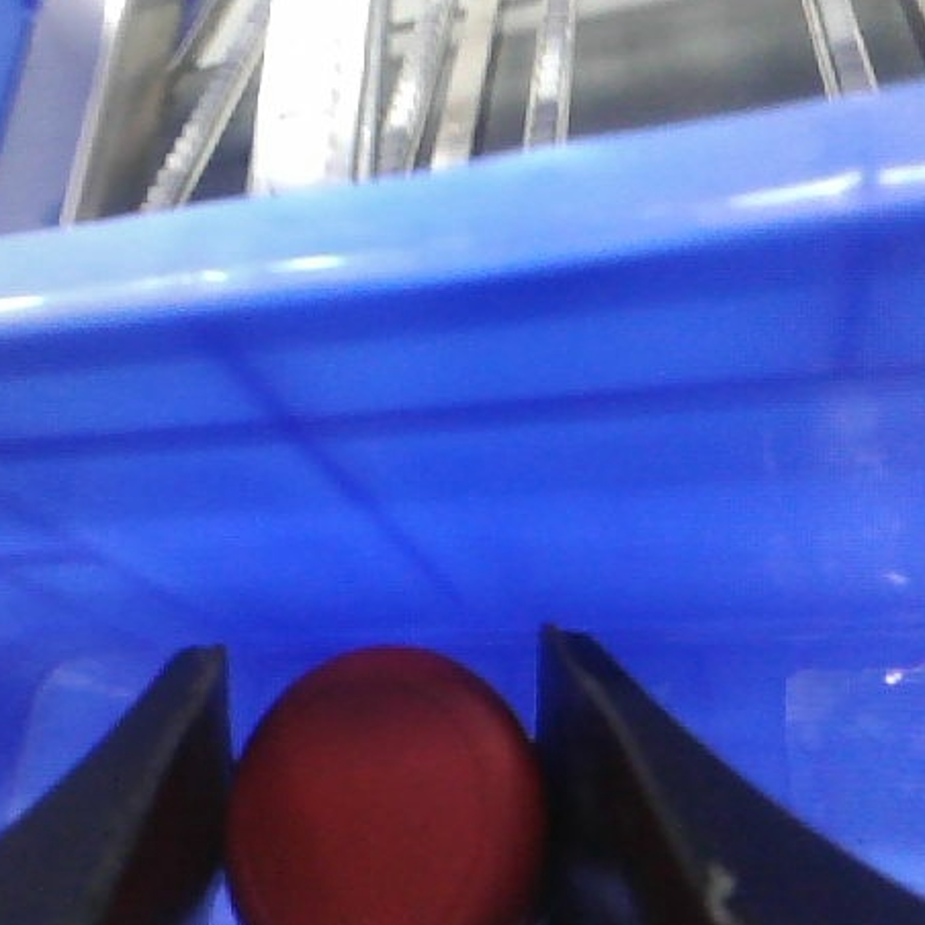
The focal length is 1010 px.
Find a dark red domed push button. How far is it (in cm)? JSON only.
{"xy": [385, 831], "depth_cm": 10.2}
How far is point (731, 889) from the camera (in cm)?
6.7
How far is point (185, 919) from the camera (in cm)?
9.1
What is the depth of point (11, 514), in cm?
18.5
